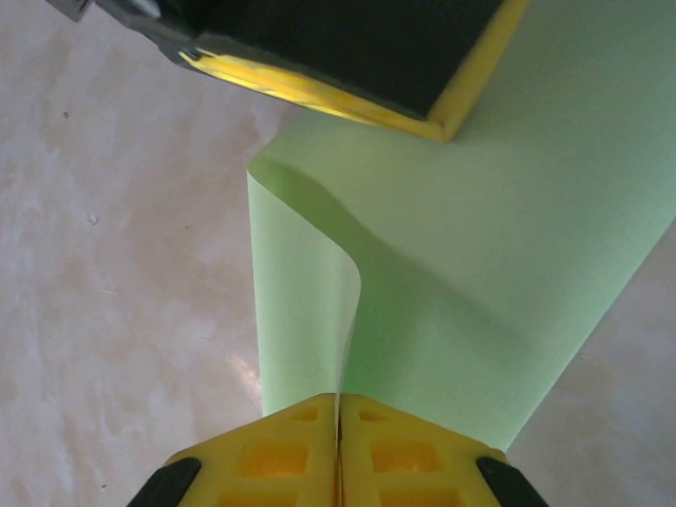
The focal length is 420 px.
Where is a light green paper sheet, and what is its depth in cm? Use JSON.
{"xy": [493, 242], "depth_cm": 9.6}
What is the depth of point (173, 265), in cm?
13.9
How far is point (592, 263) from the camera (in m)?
0.09
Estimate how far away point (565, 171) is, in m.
0.09
